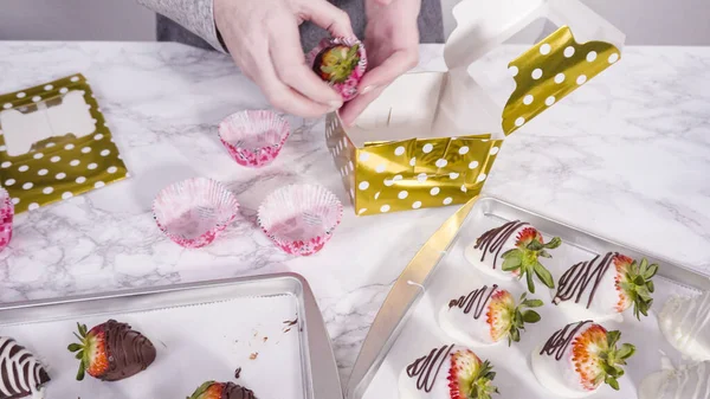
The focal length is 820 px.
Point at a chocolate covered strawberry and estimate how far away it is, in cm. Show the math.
Position in the image: (488, 316)
Edges: (439, 321), (541, 306)
Size in the image = sqrt((541 - 439)^2 + (321 - 306)^2) = 103 px
Actual size: about 6.4 cm
Distance from the camera = focal length * actual size / size in the image = 820 * 6.4 / 103 = 51.0 cm
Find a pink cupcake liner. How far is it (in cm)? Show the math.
Position in the image: (194, 211)
Edges: (153, 217), (238, 204)
Size in the image = sqrt((238 - 153)^2 + (217 - 204)^2) = 86 px
Actual size: about 5.9 cm
Distance from the camera = focal length * actual size / size in the image = 820 * 5.9 / 86 = 56.3 cm
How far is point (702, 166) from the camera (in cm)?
63.0
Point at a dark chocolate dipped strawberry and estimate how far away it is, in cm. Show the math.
Position in the image: (111, 352)
Edges: (68, 348), (155, 353)
Size in the image = sqrt((155 - 68)^2 + (353 - 348)^2) = 87 px
Actual size: about 5.1 cm
Distance from the camera = focal length * actual size / size in the image = 820 * 5.1 / 87 = 48.1 cm
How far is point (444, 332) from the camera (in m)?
0.519
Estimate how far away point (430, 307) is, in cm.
52.8
